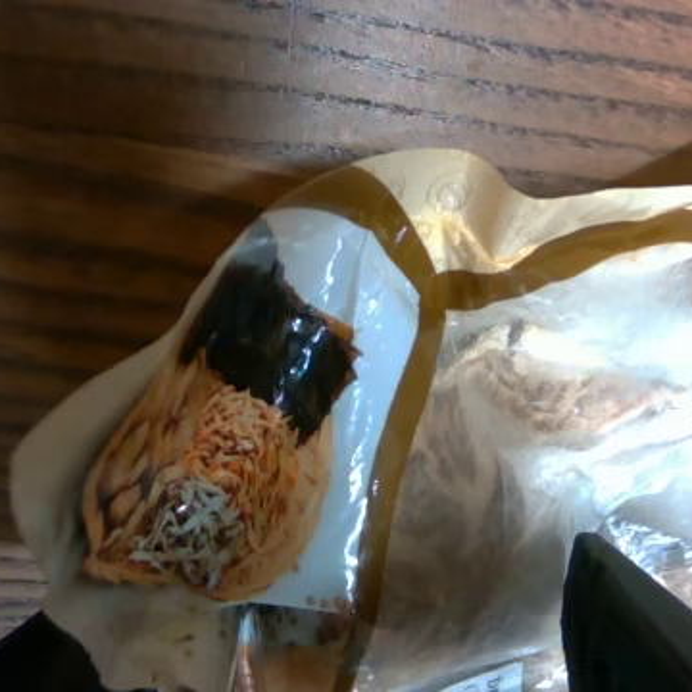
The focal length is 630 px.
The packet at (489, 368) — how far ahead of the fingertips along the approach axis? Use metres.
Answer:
0.013 m.
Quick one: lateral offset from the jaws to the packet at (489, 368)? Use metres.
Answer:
0.020 m right.
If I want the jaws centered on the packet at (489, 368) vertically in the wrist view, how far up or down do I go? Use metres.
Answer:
0.028 m up.
